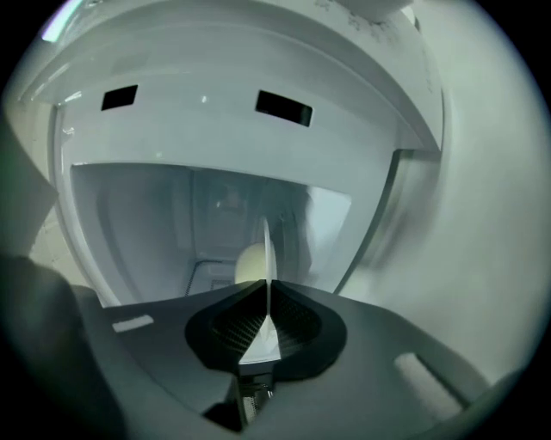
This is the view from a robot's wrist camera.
How much distance separates the camera from the spot at pixel column 176, row 289 (m)? Roughly 0.233 metres
Say the depth of the spot at pixel column 204, row 260. In m, please. Roughly 0.367 metres
Please give distance of the spot at pixel column 204, row 260 from the spot at pixel column 225, row 253. In m, please. Roughly 0.070 metres
Find the distance between the spot at pixel column 374, row 189 and the spot at pixel column 153, row 235. In m, please. Roughly 0.293 metres
Now find how far the spot at pixel column 191, row 218 is from the spot at pixel column 176, row 289. In m, please. Roughly 0.183 metres
